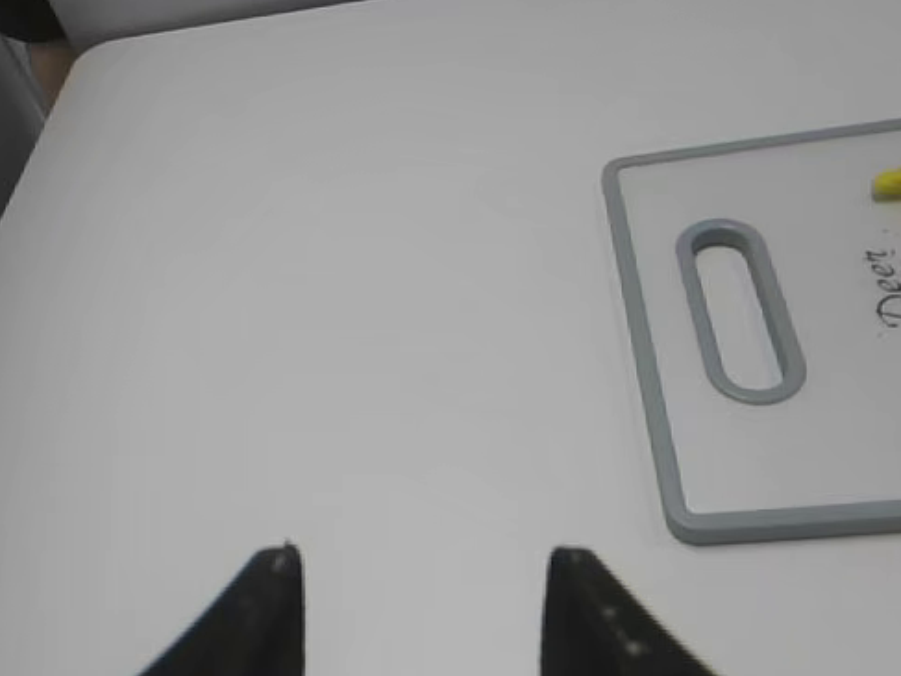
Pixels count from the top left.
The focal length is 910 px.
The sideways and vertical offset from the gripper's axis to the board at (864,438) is 7.1 in right and 3.2 in down.
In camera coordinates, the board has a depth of 14.5 in.
